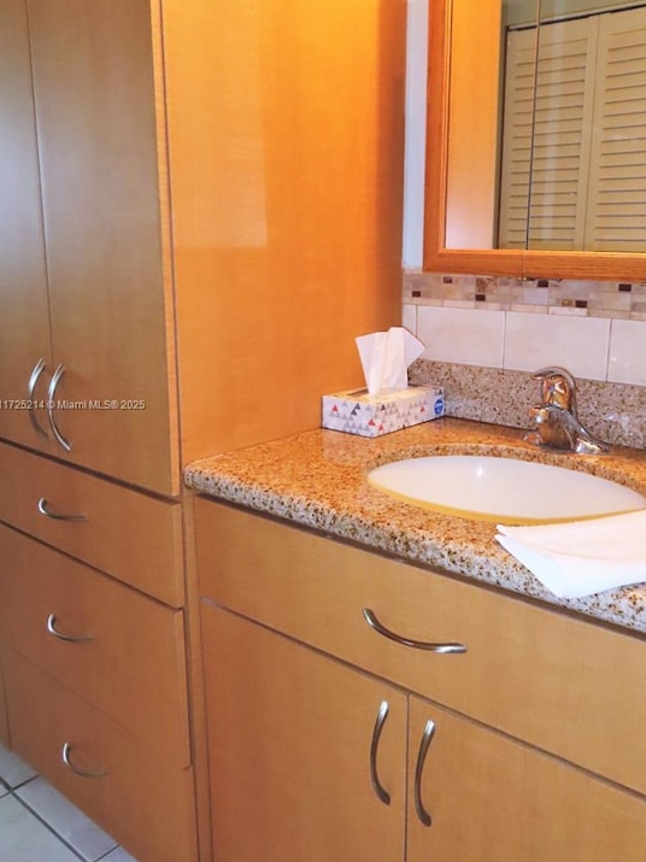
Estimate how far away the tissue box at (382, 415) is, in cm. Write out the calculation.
Opposite edges: (320, 418), (445, 407)
True span: about 23.3 cm
Span in pixels = sqrt((445 - 320)^2 + (418 - 407)^2) = 125 px
Focal length: about 720 px
Distance from the camera = focal length * true span / span in pixels = 720 * 23.3 / 125 = 134.2 cm
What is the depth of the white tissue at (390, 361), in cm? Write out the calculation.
Opposite edges: (360, 363), (424, 348)
True span: about 13.0 cm
Span in pixels = sqrt((424 - 360)^2 + (363 - 348)^2) = 66 px
Distance from the camera = focal length * true span / span in pixels = 720 * 13.0 / 66 = 141.8 cm
